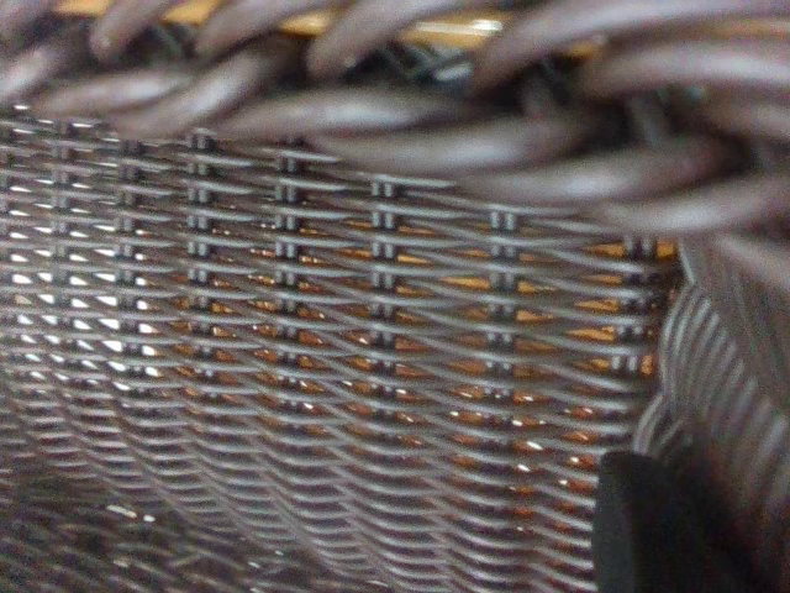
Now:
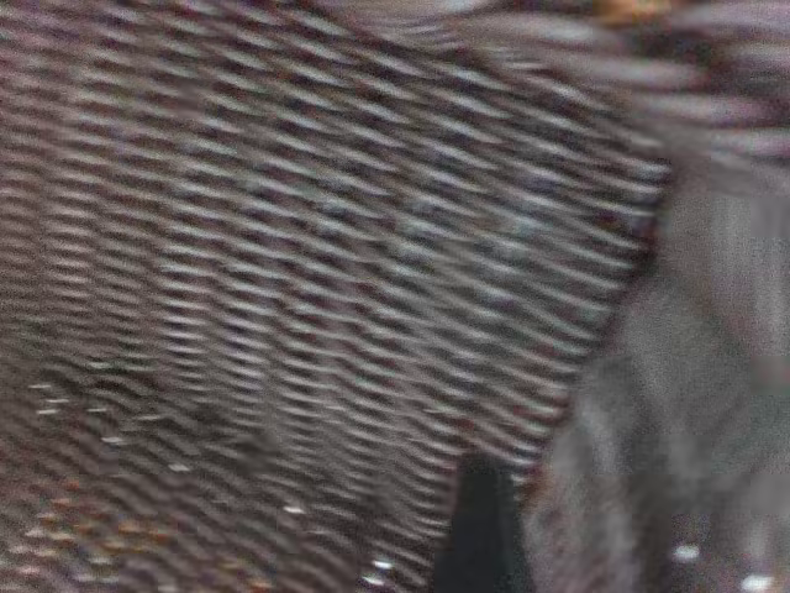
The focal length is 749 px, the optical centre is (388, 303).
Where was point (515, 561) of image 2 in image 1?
on the gripper
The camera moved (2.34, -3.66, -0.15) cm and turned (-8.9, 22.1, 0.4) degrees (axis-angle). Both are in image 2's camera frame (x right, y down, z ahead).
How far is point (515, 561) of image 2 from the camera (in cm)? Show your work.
Same point in image 1: it moves with the camera, so can't triangulate
Depth by eye ~ 9.1 cm
